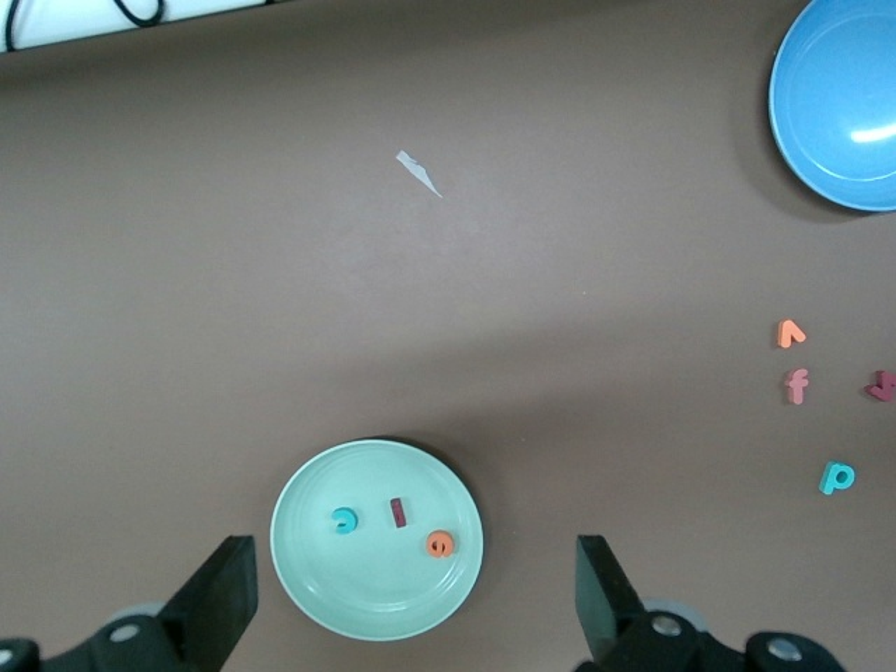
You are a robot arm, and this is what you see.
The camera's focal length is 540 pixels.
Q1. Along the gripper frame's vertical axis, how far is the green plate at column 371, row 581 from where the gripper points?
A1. down by 200 millimetres

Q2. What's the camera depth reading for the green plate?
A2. 523 millimetres

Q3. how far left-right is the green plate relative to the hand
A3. left by 68 millimetres

